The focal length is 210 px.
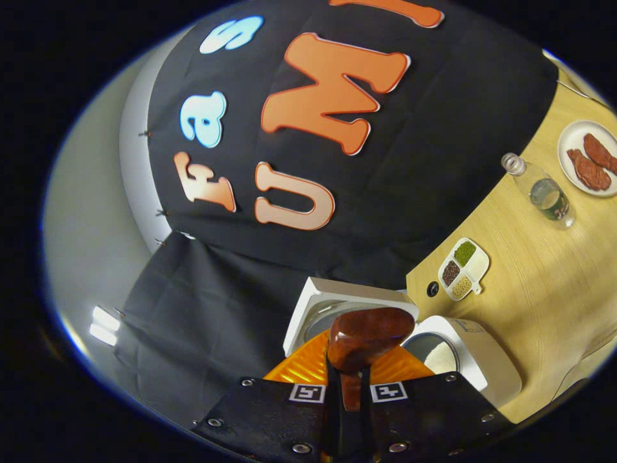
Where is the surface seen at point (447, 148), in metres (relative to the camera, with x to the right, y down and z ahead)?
(0.336, -0.245, 0.391)

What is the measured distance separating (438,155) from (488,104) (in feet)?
0.75

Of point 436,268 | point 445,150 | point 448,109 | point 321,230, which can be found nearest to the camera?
point 448,109

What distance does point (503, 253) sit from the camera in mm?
303

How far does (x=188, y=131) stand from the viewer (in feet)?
1.77

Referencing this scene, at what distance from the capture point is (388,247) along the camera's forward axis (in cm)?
72.2

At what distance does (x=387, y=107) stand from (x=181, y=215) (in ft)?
3.18

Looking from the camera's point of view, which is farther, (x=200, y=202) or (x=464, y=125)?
(x=200, y=202)

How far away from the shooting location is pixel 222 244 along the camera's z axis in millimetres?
906

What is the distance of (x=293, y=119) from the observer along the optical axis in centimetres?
45.7

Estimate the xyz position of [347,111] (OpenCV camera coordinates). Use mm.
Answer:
(78, -325, 409)

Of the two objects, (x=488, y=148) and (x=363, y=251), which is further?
(x=363, y=251)

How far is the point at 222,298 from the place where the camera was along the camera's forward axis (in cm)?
89.6

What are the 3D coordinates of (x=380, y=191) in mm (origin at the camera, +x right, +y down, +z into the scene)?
(202, -131, 557)

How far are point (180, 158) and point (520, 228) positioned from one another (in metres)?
1.07

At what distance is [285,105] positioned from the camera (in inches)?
16.84

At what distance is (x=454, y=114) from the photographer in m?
0.32

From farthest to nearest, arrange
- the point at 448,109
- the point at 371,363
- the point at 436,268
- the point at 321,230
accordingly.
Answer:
the point at 321,230 → the point at 436,268 → the point at 448,109 → the point at 371,363

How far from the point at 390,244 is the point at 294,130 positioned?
538 mm

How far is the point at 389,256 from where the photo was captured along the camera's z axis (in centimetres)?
74.8

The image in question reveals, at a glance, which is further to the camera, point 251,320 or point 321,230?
point 251,320

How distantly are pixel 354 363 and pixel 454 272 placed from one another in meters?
0.54

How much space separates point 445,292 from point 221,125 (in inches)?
34.40
